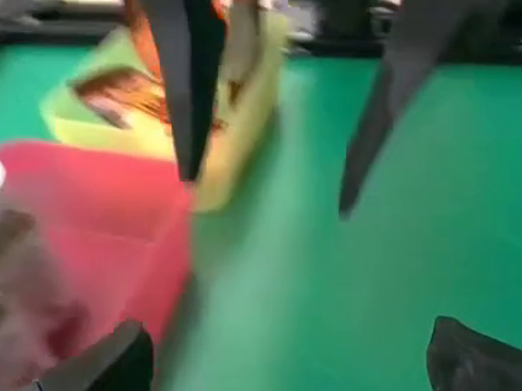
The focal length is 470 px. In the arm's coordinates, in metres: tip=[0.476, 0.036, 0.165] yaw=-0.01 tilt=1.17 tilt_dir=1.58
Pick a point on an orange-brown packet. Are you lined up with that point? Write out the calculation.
Orange-brown packet: pixel (133, 96)
Going straight down, the gripper lands: below the image
Offset right in the image ≈ -0.100 m
Offset up in the image ≈ 0.284 m
Image right, in the arm's axes = (cos(yaw), sin(yaw)) = (cos(-0.01), sin(-0.01)) = (1.000, -0.010)
Image up, in the arm's axes = (-sin(yaw), cos(yaw)) = (0.010, 1.000)
Move = offset right × image right + offset up × image up = -0.100 × (1.000, -0.010) + 0.284 × (0.010, 1.000) = (-0.097, 0.285) m
New position = tip + move = (0.476, 0.036) + (-0.097, 0.285) = (0.379, 0.321) m
Length of the move = √((-0.097)² + 0.285²) = 0.301 m
Lined up (within 0.02 m)? 0.301 ≥ 0.02, so no
